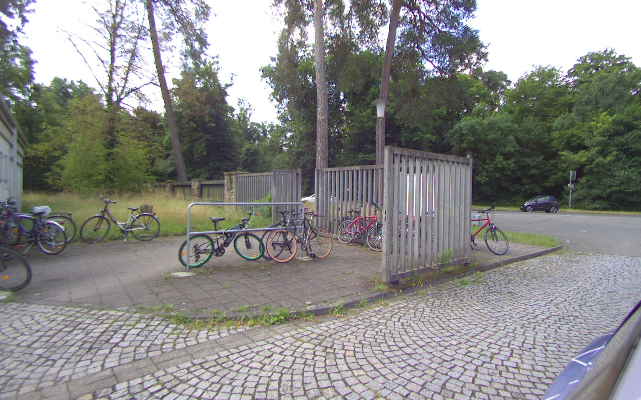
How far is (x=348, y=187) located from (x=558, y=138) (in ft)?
131

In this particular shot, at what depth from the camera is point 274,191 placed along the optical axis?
42.7 ft

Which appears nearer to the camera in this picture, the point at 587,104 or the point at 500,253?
the point at 500,253

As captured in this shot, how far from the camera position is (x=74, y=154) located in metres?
23.2

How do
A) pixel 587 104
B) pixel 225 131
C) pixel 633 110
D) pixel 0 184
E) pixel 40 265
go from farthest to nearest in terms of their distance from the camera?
1. pixel 225 131
2. pixel 587 104
3. pixel 633 110
4. pixel 0 184
5. pixel 40 265

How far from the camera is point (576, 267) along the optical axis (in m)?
7.68

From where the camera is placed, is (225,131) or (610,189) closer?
(610,189)

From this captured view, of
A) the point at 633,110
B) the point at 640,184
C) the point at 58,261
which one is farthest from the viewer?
the point at 633,110

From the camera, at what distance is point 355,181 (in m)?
9.51

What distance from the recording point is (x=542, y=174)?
156 ft

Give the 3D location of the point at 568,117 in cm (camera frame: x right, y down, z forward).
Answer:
(2996, -900, 3939)

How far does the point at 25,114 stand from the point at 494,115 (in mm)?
50436

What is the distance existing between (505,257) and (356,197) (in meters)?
4.00

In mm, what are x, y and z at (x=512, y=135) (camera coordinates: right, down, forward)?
(22984, -6851, 38720)

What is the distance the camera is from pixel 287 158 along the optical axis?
5364 cm

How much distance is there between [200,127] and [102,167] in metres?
26.9

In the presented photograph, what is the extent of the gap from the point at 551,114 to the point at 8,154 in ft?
191

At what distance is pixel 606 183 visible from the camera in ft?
116

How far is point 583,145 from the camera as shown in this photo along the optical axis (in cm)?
3919

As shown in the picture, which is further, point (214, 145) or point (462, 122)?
point (214, 145)

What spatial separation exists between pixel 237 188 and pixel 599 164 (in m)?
39.2

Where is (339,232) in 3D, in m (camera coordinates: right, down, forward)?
(0.65, 0.99, 9.35)

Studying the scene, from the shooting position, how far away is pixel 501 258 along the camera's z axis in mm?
7860
